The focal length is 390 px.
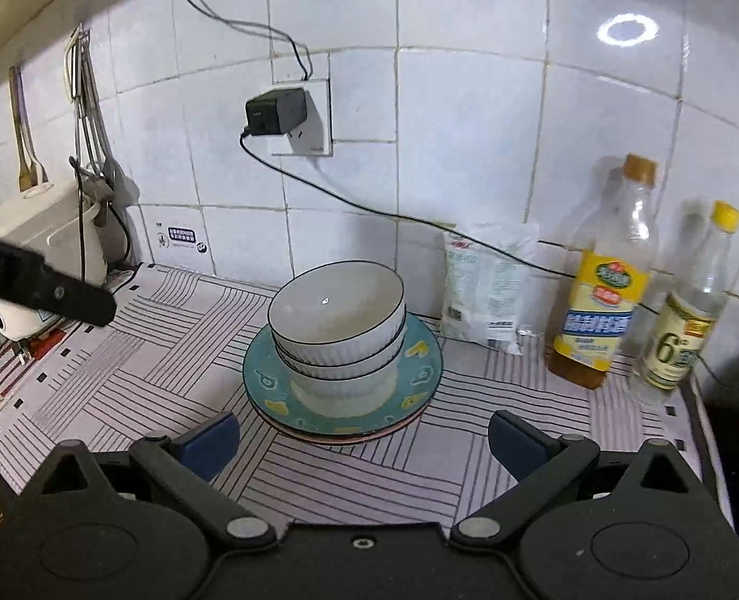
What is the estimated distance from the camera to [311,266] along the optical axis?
539 millimetres

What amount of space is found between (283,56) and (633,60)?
1.224 feet

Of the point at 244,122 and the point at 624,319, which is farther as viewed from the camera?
the point at 244,122

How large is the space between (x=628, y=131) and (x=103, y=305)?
1.512 ft

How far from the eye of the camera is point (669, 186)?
314 mm

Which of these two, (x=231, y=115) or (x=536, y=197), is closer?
(x=536, y=197)

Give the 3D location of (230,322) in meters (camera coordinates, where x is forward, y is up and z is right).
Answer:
(0.507, -0.028, -0.188)

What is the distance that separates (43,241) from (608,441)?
2.579ft

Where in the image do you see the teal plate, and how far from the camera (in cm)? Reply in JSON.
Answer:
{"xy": [263, 378], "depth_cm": 38.7}

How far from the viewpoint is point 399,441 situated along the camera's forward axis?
35.9 cm

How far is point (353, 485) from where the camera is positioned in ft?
1.055

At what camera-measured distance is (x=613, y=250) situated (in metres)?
0.317

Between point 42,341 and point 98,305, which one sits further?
point 42,341

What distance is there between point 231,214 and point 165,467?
51.2cm

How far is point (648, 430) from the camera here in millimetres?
340

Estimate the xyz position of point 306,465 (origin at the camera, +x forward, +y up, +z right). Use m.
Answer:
(0.340, -0.154, -0.059)

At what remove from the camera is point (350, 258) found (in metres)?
0.511

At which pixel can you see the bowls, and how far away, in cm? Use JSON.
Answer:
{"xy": [339, 315], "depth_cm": 33.4}

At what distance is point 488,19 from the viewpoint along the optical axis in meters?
0.294
